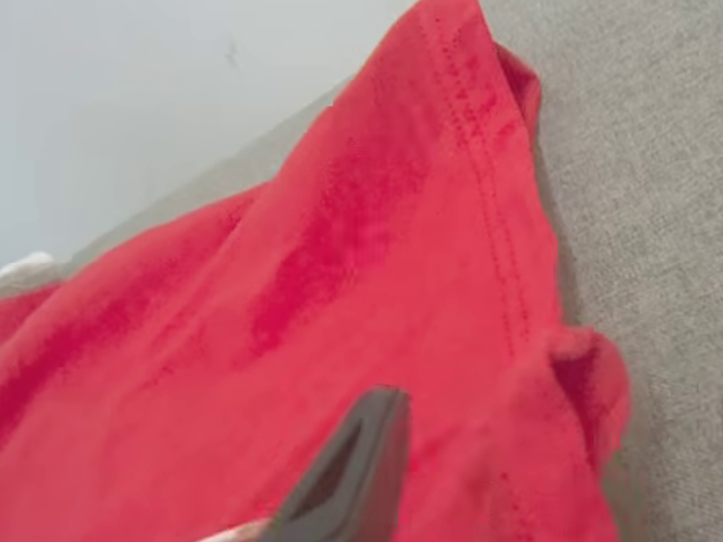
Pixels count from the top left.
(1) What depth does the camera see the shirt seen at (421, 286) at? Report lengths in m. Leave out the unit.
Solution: 0.220
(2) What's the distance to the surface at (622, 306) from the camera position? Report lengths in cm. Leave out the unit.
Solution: 16.6
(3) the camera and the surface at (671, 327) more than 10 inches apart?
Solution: no
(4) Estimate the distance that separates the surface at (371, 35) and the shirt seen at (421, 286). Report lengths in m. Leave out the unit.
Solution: 0.358
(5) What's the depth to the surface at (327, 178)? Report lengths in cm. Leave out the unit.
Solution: 24.3
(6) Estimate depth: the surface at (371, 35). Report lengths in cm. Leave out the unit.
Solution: 54.5
